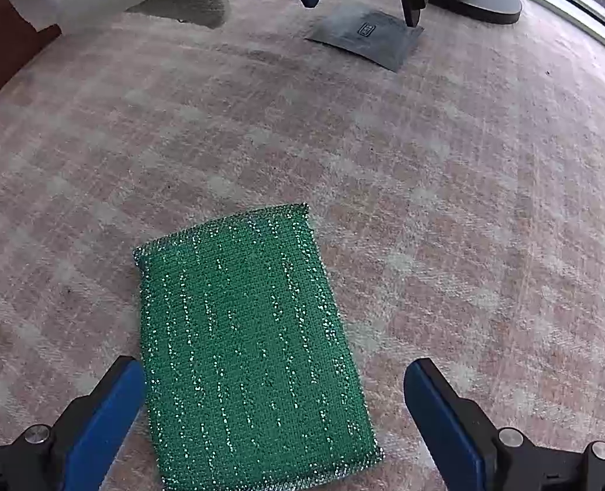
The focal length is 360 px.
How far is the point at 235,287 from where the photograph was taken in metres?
0.132

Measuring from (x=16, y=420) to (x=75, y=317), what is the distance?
0.063 m

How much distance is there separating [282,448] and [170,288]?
72 mm

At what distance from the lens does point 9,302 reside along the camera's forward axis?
14.0cm

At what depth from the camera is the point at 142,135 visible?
0.610ft

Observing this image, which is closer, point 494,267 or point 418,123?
point 494,267

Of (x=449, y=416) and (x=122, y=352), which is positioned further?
(x=122, y=352)

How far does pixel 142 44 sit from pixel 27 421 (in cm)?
26.4

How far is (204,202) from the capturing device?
0.549 ft

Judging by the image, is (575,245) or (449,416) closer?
(449,416)

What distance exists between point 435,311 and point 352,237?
0.050m

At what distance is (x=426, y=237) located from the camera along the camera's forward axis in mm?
164

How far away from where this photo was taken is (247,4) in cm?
25.2

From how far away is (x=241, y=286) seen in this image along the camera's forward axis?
0.433 ft

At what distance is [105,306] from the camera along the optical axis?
143 mm

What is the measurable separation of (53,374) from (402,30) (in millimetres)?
321

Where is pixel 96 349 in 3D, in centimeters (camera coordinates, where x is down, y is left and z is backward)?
(4.5, 9.0, -13.5)

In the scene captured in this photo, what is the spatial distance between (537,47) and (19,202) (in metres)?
0.448

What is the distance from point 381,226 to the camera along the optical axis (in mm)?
165

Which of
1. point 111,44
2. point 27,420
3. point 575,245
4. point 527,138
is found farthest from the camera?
point 111,44

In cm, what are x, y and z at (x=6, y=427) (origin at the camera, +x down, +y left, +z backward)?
(8.7, 14.1, -11.2)

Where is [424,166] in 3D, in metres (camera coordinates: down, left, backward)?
(-0.042, -0.065, -0.182)

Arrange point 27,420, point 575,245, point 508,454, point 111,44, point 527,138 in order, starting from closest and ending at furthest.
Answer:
point 508,454
point 27,420
point 575,245
point 527,138
point 111,44
